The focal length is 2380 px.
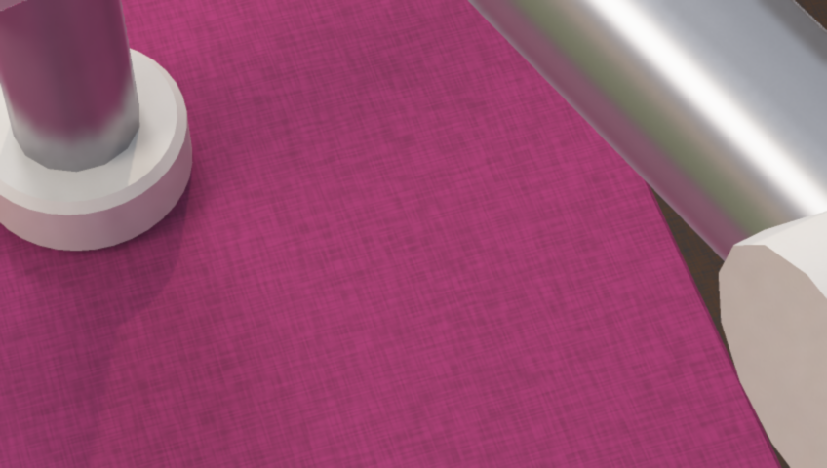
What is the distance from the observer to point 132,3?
1120 millimetres

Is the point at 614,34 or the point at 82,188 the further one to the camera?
the point at 82,188

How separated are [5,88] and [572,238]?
0.829ft

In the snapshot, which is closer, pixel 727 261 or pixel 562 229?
pixel 727 261

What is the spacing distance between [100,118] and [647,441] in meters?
0.265

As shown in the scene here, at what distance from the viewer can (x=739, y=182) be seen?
54.3 cm

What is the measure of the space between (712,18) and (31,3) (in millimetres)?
439

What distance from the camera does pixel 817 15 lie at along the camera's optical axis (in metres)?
2.183

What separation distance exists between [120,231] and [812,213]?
21.39 inches

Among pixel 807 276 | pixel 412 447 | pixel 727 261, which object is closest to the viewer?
pixel 807 276

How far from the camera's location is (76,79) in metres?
0.972

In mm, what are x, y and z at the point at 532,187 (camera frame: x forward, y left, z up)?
(1057, -53, 21)

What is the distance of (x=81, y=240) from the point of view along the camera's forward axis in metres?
1.029

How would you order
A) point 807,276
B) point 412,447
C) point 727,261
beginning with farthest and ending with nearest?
point 412,447, point 727,261, point 807,276

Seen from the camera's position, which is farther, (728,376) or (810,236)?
(728,376)

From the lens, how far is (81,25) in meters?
0.949

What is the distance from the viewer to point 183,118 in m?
1.040

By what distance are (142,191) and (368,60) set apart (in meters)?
0.138

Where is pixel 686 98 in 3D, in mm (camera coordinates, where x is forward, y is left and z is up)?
(549, -63, 31)

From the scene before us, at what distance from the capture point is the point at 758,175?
1.771ft

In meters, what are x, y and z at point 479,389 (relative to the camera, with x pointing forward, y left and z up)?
(0.997, -0.028, -0.065)

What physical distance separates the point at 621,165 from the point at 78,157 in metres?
0.241

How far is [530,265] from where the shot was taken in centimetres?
103.3
